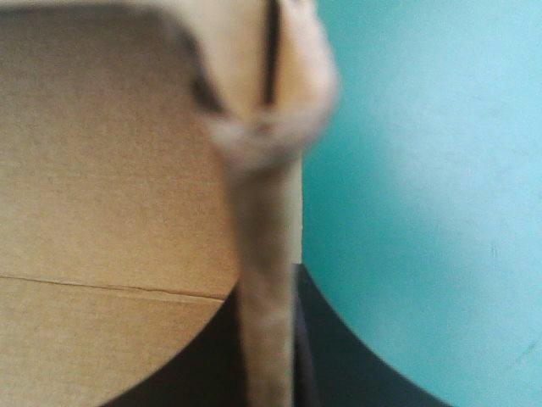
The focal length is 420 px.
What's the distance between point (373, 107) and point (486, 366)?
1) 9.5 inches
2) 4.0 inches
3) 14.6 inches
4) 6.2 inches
4
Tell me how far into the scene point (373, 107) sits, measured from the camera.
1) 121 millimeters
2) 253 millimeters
2
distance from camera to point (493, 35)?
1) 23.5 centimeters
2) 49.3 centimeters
1
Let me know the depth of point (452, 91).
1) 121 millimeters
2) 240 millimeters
2
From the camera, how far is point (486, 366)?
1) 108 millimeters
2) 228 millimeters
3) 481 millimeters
2
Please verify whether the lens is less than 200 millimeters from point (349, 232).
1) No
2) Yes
1
